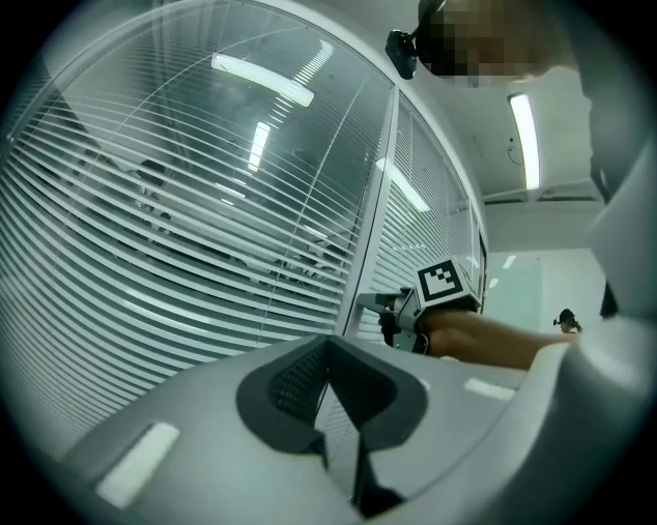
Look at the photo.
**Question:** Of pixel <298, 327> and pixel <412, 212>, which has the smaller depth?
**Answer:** Pixel <298, 327>.

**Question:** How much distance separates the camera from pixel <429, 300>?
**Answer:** 18.3 cm.

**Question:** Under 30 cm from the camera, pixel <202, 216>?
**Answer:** Yes.

